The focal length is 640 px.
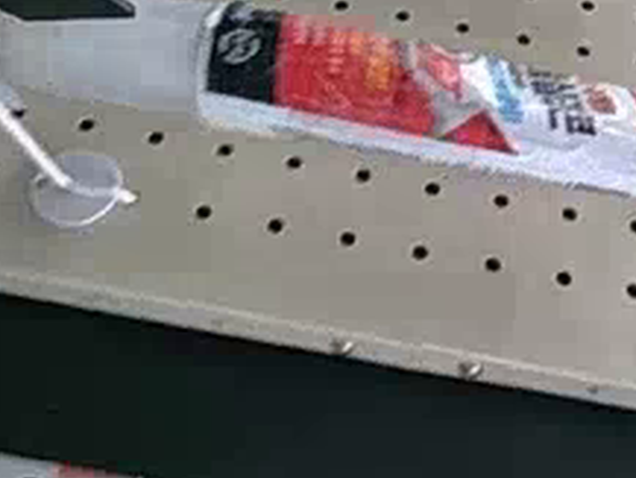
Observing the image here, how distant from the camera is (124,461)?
10.59 inches

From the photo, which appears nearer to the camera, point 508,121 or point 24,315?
point 508,121

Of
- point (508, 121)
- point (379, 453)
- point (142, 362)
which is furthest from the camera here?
point (142, 362)

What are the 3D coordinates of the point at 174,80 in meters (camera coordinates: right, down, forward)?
(-0.035, -0.040, 0.173)

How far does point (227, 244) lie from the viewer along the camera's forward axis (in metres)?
0.259

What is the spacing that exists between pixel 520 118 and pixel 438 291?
0.101m

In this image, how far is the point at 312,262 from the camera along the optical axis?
252 millimetres

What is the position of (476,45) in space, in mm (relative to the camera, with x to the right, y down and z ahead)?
(73, -90, 287)

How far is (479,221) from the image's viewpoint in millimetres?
252

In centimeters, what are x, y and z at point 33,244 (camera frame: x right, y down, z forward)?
(-10.5, 0.2, 26.6)

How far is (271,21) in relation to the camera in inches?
6.70

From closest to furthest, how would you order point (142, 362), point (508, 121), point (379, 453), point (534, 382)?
point (508, 121)
point (534, 382)
point (379, 453)
point (142, 362)

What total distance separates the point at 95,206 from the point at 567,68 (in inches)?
8.22

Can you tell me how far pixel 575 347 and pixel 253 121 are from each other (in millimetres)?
145

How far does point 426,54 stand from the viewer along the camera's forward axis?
166 mm

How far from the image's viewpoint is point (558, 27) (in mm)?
288

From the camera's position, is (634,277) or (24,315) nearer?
(634,277)

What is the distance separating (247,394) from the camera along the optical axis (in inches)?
10.71

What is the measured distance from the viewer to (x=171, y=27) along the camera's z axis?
0.172 m

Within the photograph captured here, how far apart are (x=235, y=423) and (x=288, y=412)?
0.070 ft

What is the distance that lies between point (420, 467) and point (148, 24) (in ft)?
0.618

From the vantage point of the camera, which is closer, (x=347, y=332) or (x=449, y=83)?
(x=449, y=83)

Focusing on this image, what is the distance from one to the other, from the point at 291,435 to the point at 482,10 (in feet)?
0.693
